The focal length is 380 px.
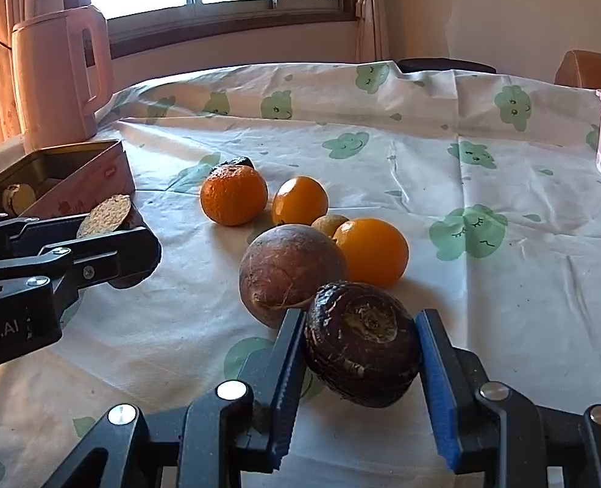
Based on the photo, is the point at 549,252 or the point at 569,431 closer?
the point at 569,431

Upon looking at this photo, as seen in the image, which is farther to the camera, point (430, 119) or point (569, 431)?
point (430, 119)

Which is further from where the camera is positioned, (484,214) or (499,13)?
(499,13)

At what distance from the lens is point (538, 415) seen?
6.0 centimetres

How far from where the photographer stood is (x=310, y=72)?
45.1cm

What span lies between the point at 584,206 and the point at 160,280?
0.310m

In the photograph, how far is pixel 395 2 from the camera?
84.66 inches

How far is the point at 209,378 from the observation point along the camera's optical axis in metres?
0.153

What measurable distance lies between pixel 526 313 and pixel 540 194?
5.72 inches

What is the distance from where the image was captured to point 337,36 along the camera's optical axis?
80.14 inches

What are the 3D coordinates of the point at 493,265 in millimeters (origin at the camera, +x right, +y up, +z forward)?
(106, -13, 188)

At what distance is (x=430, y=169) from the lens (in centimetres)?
29.7

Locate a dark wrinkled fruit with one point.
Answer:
[362, 351]

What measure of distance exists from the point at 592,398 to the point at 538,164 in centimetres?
26.0

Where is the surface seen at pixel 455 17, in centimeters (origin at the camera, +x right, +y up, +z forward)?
(97.8, 150.3, 198.4)

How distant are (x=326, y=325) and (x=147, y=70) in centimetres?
146.2

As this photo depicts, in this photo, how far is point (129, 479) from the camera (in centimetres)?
5.5

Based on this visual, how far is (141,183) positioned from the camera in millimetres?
334
